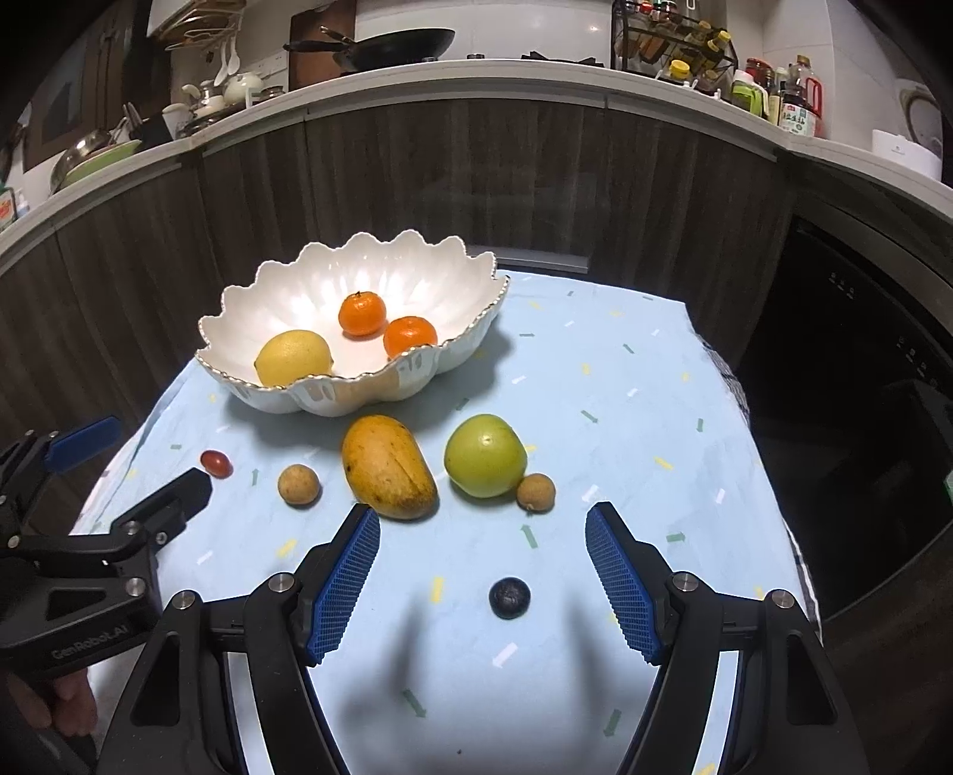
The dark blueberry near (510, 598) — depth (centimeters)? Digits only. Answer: 16.4
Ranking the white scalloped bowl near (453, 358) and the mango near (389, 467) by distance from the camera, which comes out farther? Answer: white scalloped bowl
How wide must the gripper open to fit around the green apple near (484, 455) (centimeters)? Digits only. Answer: 4.6
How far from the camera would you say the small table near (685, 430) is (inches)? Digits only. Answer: 10.0
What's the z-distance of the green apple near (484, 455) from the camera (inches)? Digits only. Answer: 7.7
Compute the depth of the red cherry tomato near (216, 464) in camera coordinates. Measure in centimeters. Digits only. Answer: 21.4
